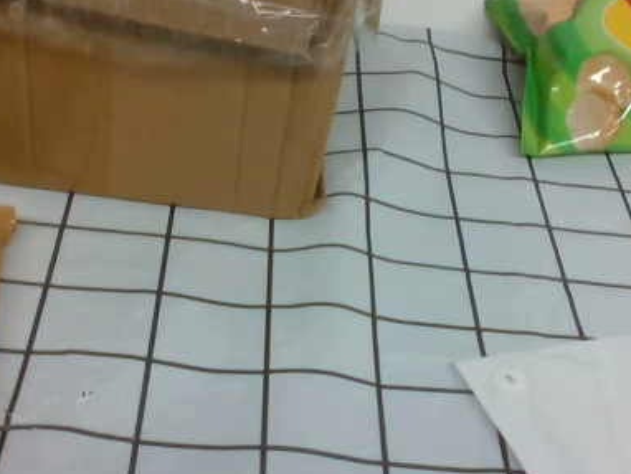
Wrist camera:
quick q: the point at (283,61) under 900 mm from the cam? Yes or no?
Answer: Yes
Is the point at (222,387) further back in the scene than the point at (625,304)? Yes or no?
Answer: No
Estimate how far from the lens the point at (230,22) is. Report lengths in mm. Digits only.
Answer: 402
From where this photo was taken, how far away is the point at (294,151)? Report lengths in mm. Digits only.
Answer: 453
